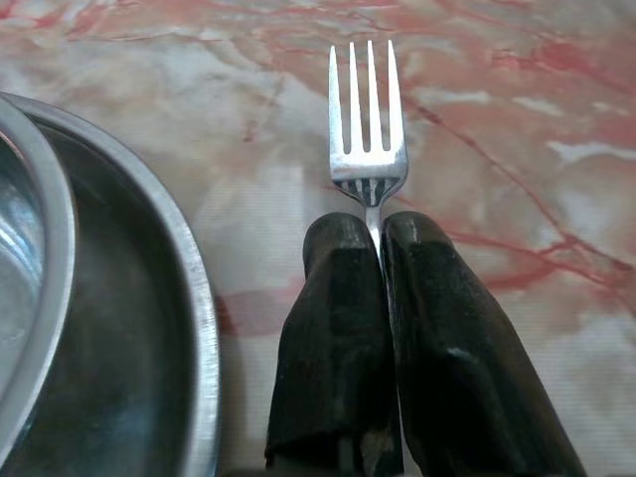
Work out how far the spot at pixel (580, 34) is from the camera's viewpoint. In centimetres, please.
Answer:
22.7 centimetres
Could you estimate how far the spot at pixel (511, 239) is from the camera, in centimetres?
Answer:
15.3 centimetres
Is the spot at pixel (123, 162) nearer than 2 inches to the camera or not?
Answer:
no
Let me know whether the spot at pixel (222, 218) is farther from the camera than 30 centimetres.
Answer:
no
